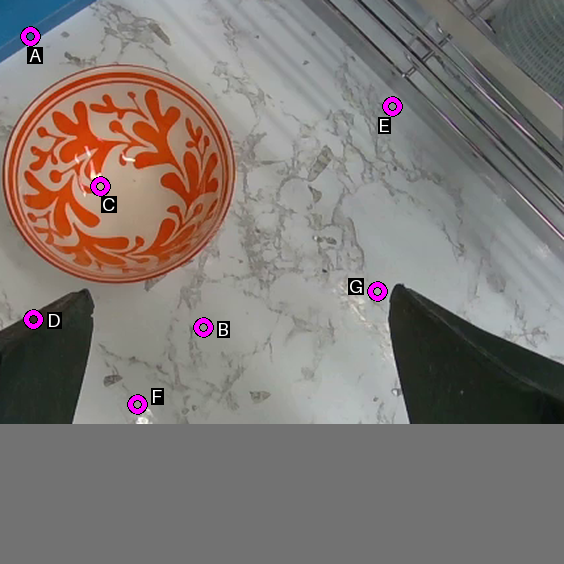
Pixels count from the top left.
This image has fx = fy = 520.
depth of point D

~4.5 in

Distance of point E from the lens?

~13.9 in

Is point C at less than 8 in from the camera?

No

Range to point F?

~11.1 in

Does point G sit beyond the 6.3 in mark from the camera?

Yes

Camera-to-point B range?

~11.8 in

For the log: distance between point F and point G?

~6.2 in

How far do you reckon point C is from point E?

~7.7 in

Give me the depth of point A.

~12.6 in

